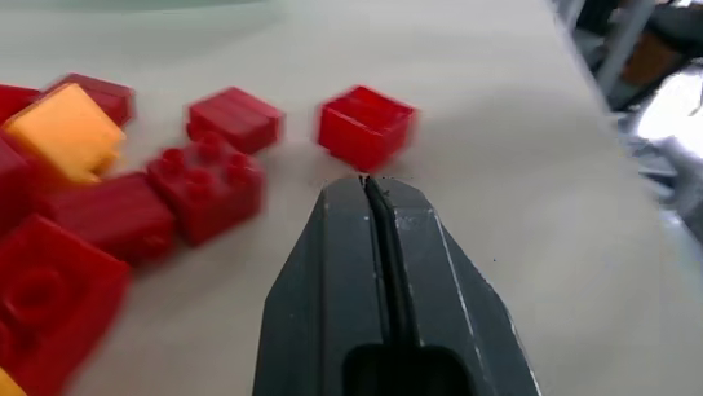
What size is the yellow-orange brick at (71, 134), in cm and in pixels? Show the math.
Real size: about 3.3 cm
Edge pixels: (35, 103), (109, 166)
Size in pixels = sqrt((109 - 35)^2 + (166 - 103)^2) = 97 px
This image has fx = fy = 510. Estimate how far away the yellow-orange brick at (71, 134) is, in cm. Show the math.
Distance = focal length * real size / size in pixels = 510 * 3.3 / 97 = 17.4 cm
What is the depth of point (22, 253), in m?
0.13
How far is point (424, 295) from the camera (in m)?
0.06
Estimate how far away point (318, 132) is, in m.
0.22
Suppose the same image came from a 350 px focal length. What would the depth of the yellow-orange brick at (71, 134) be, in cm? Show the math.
Distance = focal length * real size / size in pixels = 350 * 3.3 / 97 = 11.9 cm
